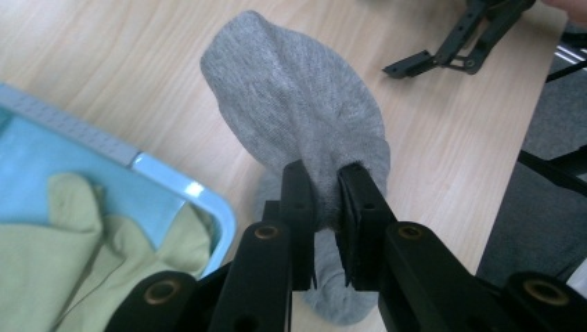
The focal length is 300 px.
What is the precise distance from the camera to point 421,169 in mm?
271

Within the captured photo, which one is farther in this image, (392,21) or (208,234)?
(392,21)

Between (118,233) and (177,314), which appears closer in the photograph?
(177,314)

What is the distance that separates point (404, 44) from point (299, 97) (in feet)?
0.73

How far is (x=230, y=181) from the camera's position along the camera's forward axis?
247 mm

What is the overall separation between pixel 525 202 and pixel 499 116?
0.477 ft

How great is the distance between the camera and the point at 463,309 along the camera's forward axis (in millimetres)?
50

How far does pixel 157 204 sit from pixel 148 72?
11.0 cm

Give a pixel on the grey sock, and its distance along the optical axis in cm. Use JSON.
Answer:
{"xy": [298, 104], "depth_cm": 11.2}

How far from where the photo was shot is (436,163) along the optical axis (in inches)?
10.77

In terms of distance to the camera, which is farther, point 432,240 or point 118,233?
point 118,233

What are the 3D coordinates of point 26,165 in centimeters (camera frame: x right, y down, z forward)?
(-20.3, -0.1, 22.6)

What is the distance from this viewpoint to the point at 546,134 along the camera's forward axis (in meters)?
1.09

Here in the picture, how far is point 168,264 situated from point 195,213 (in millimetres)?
39

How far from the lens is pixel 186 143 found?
247 millimetres

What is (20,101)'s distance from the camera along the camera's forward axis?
157 millimetres

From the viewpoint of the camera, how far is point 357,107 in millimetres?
136

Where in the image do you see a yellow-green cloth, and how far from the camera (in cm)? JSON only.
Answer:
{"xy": [69, 255], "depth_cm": 20.3}

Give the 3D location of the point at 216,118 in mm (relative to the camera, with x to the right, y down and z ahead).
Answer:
(-65, -40, 253)
